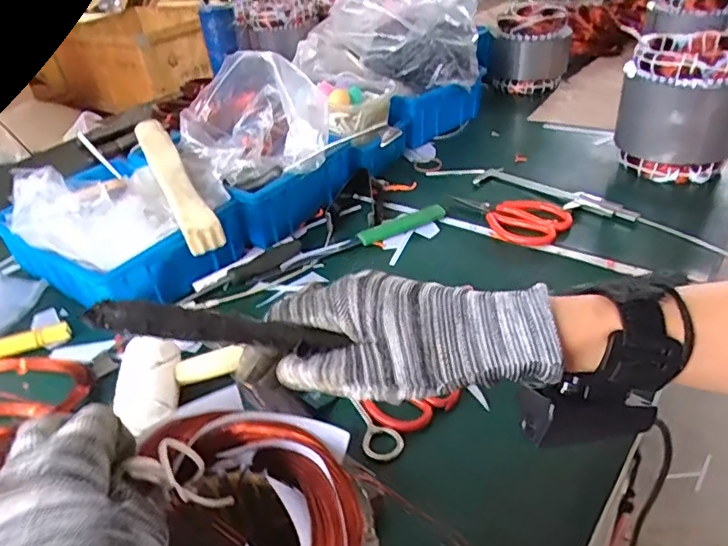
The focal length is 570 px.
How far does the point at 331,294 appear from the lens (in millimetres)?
286

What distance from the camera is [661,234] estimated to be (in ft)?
2.175

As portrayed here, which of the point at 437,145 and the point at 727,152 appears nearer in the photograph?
the point at 727,152

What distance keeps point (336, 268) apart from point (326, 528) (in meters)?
0.454

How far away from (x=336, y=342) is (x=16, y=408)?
0.436 m

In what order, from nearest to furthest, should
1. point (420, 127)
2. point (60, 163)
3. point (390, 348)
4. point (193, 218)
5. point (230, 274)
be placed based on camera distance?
point (390, 348)
point (193, 218)
point (230, 274)
point (420, 127)
point (60, 163)

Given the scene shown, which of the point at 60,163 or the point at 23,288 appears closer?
the point at 23,288

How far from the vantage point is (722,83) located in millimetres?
697

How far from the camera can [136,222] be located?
684mm

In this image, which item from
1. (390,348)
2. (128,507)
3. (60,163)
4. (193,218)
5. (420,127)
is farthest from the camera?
(60,163)

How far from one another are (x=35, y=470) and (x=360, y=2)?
0.857 m

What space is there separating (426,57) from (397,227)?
1.091 ft

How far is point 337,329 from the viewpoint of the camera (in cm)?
28.7

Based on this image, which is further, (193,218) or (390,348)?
(193,218)

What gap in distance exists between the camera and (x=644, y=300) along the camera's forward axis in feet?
0.852

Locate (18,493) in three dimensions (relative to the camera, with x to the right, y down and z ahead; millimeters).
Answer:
(-127, 81, 208)

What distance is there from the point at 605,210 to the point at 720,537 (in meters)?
0.735

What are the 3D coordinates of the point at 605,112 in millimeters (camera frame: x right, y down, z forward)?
(393, -260, 924)

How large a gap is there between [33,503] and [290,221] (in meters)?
0.578

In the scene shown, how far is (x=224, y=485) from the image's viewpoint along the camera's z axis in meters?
0.314

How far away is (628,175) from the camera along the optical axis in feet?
2.589

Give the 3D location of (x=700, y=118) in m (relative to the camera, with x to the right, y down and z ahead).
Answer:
(0.430, -0.197, 0.725)

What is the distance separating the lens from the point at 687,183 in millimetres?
757
